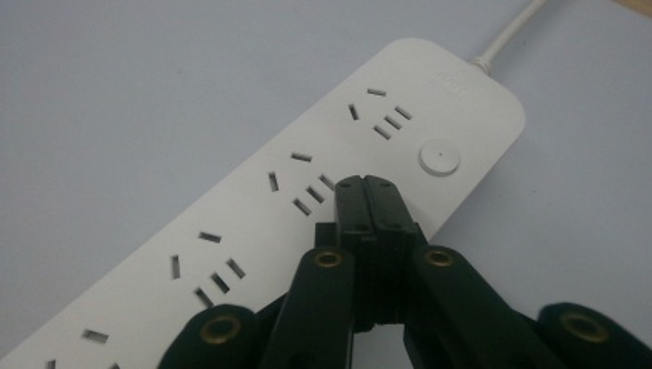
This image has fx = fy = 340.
[request] Taking x to grow rightward, would the offset dx = x_object - x_centre for the round button at (440, 154) be negative or positive?
[reply] positive
[request] Which border of the image, right or left, is farther from the round button at (440, 154)?
[reply] left
